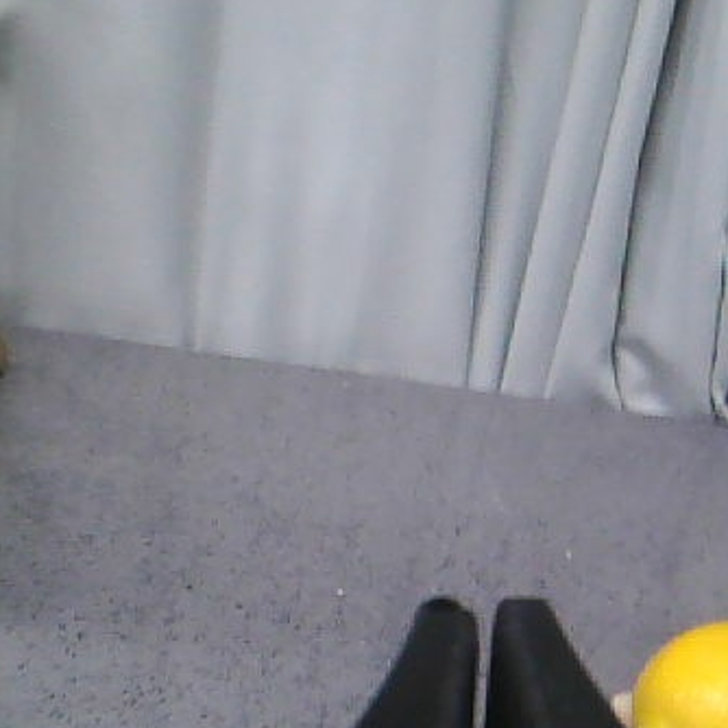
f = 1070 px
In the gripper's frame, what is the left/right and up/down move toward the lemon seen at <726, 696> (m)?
Right by 0.098 meters; down by 0.197 meters.
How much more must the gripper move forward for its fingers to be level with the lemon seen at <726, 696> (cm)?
25.4 centimeters.
